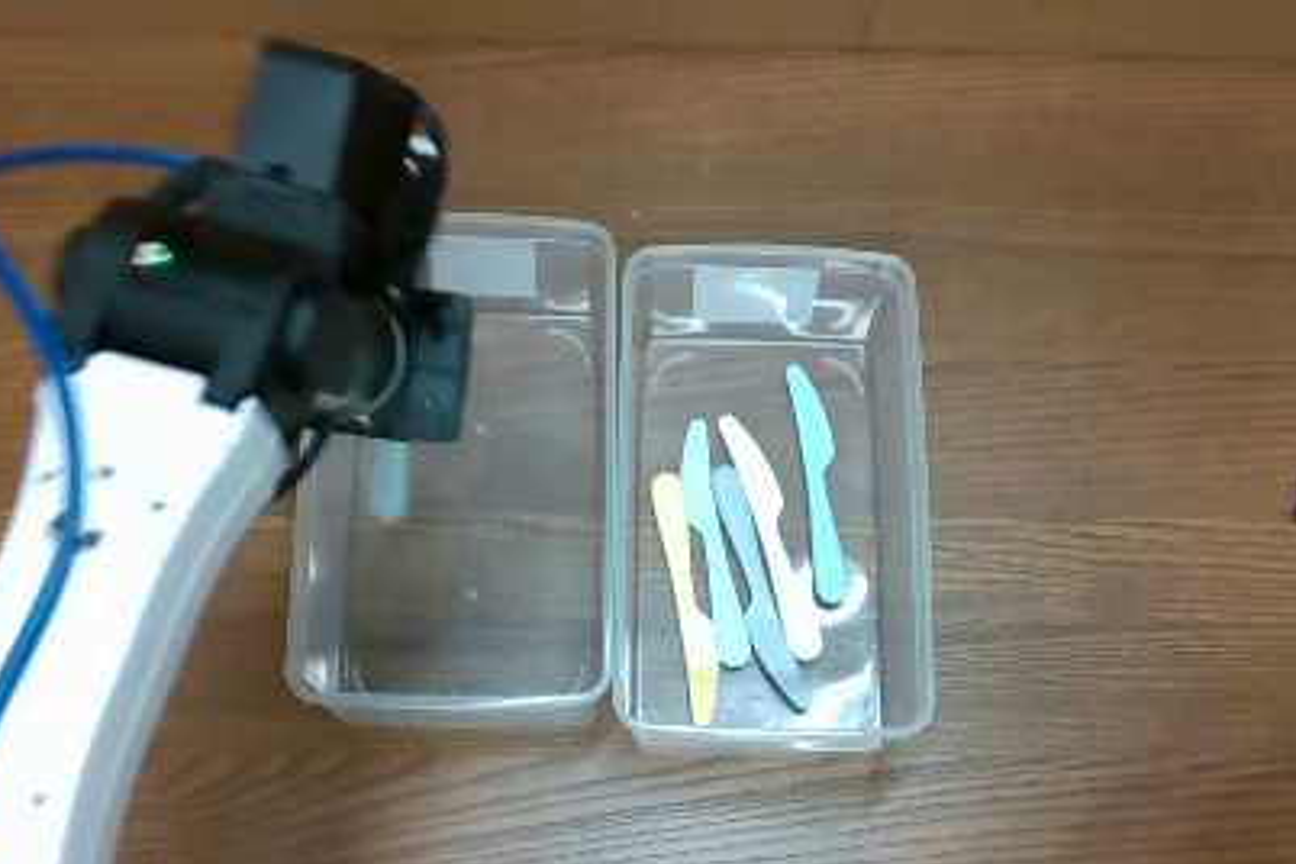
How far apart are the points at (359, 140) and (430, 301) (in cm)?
11.4
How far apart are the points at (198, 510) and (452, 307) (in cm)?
22.1
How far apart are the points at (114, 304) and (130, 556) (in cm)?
8.3
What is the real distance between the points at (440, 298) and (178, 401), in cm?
21.1
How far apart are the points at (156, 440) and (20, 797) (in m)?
0.11
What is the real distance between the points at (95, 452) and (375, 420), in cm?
21.0
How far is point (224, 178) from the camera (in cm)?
51.8
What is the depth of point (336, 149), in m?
0.52
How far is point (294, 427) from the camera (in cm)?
49.4
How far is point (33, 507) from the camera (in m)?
0.44
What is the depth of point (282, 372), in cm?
46.9
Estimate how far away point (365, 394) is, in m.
0.60
